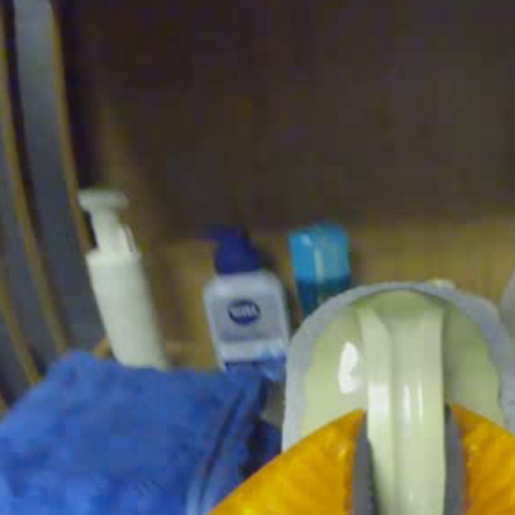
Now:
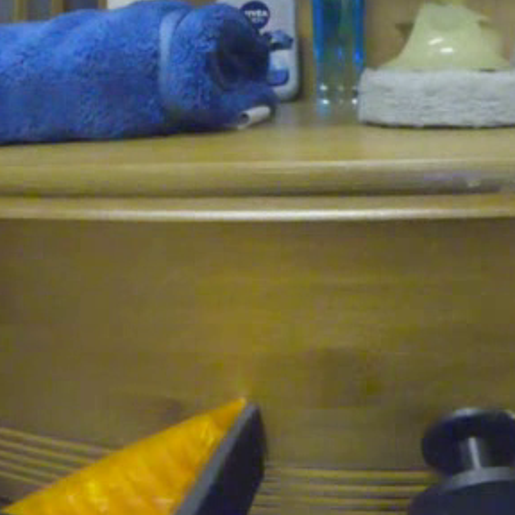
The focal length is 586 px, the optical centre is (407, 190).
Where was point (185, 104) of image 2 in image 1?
out of view
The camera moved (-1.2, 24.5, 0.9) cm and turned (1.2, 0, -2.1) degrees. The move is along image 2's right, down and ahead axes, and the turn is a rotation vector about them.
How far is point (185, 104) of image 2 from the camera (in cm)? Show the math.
Same point in image 1: out of view, so can't triangulate
Depth by eye: about 20.4 cm
